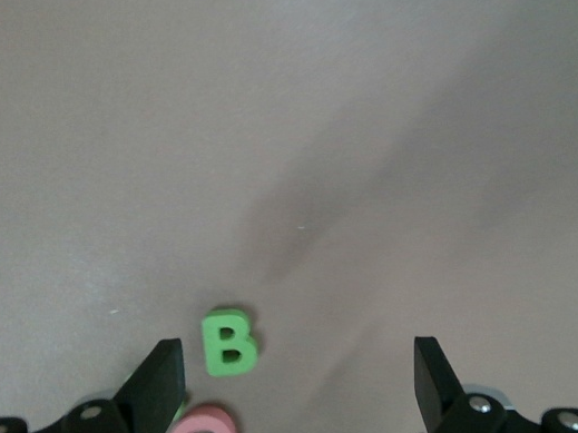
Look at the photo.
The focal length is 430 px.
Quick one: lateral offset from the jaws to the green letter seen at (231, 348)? About 3.7 centimeters to the left.
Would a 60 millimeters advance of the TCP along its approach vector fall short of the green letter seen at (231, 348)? nope
